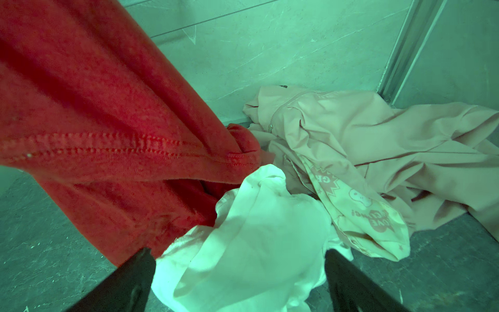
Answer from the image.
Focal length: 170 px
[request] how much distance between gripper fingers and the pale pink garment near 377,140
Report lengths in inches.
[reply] About 11.1 inches.
